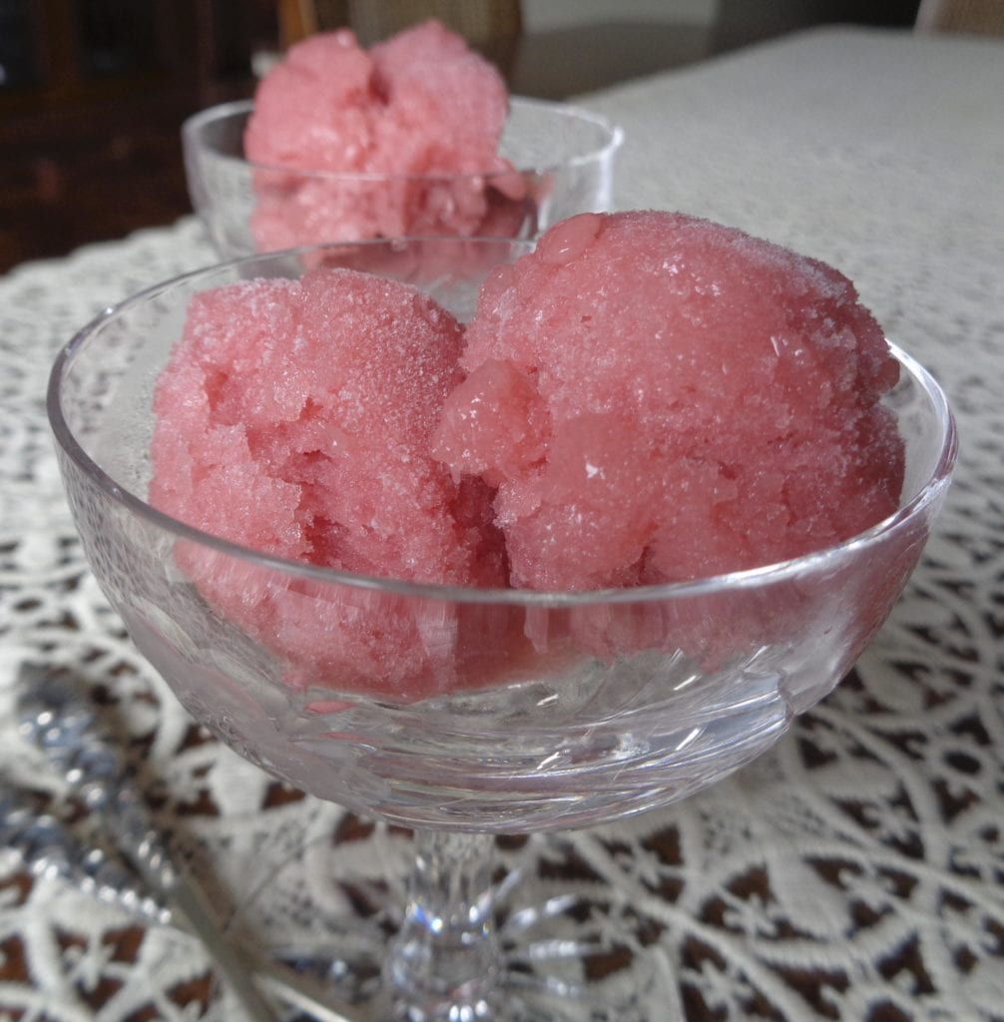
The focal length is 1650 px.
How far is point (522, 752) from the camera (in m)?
0.19
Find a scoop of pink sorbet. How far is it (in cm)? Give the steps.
Location: (672, 403)
Opposite edges: (451, 399), (892, 420)
Size in pixels = sqrt((892 - 451)^2 + (420 - 399)^2) = 441 px
True size ≈ 5.2 cm
Depth = focal length * true size / size in pixels = 1650 * 5.2 / 441 = 19.5 cm
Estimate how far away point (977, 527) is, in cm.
33.4
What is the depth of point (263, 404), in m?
0.21
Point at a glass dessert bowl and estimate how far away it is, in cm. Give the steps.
Location: (399, 202)
Opposite edges: (191, 196), (611, 174)
Size in pixels = sqrt((611 - 191)^2 + (196 - 174)^2) = 421 px
True size ≈ 8.3 cm
Depth = focal length * true size / size in pixels = 1650 * 8.3 / 421 = 32.5 cm
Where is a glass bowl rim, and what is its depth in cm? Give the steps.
Location: (475, 592)
Opposite edges: (52, 432), (911, 518)
Size in pixels = sqrt((911 - 52)^2 + (518 - 432)^2) = 863 px
True size ≈ 9.2 cm
Depth = focal length * true size / size in pixels = 1650 * 9.2 / 863 = 17.6 cm
